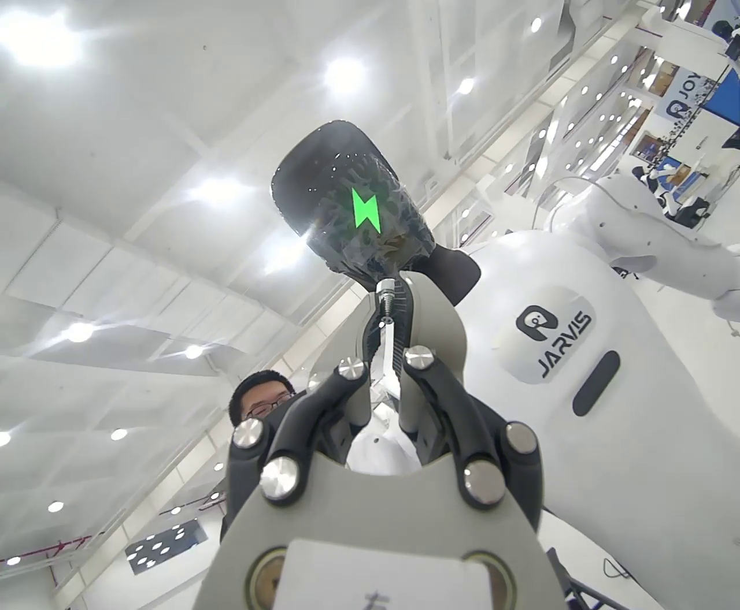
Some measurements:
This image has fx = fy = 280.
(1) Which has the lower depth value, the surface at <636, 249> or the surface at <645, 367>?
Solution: the surface at <645, 367>
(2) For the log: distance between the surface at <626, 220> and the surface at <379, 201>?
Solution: 326 mm
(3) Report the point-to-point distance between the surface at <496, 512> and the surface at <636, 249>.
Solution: 466 mm
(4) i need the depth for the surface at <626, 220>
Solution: 359 mm
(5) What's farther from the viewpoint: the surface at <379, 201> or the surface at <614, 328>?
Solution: the surface at <379, 201>
